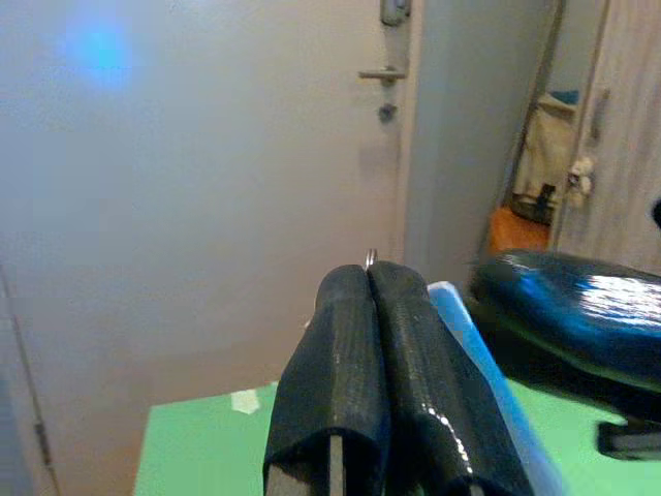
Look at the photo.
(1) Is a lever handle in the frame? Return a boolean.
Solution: true
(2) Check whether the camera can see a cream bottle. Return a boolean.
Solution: false
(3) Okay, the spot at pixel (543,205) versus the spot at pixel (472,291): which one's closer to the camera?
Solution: the spot at pixel (472,291)
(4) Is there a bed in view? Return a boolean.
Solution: false
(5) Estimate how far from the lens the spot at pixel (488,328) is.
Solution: roughly 115 mm
